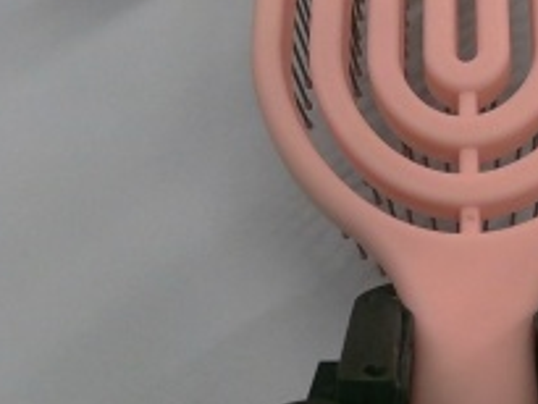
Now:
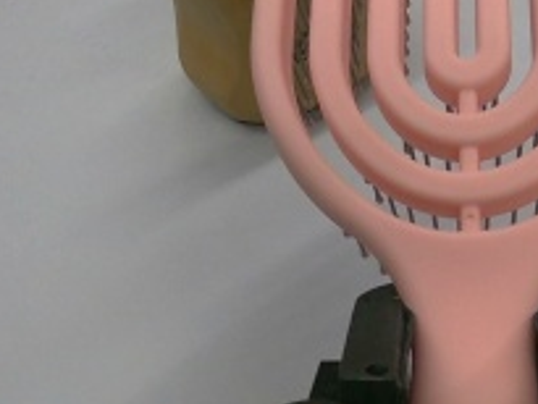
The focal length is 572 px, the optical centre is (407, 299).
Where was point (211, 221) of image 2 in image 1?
[88, 59]
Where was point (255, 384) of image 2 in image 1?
[162, 307]
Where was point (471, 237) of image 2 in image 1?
moved
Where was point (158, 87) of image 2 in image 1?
out of view
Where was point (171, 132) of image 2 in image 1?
out of view
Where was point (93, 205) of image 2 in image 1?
out of view
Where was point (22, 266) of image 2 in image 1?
out of view
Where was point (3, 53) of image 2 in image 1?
out of view
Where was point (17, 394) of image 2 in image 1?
out of view
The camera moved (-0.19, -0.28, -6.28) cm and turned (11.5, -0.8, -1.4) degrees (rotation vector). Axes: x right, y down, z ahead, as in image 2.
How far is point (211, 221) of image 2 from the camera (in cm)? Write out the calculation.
In image 1: (88, 59)
Lens distortion: small
With the camera's turn undone = (88, 59) rotated by (-11.5, 0.8, 1.4) degrees = (122, 179)
Parallax in x = 122 - 211 = -89 px
Pixels from centre = 122 - 407 = -285 px
Depth = (focal length * move right - pixels from centre * move ahead) / parallax = (572 * (-0.19) - (-285) * (-6.28)) / (-89) = (-108.68 - 1789.8) / (-89) = -1898.48 / (-89) = 21.3 cm
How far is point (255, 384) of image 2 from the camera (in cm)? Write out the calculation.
In image 1: (162, 307)
Lens distortion: small
With the camera's turn undone = (162, 307) rotated by (-11.5, 0.8, 1.4) degrees = (165, 417)
Parallax in x = 165 - 255 = -90 px
Pixels from centre = 165 - 407 = -242 px
Depth = (focal length * move right - pixels from centre * move ahead) / parallax = (572 * (-0.19) - (-242) * (-6.28)) / (-90) = (-108.68 - 1519.76) / (-90) = -1628.44 / (-90) = 18.1 cm
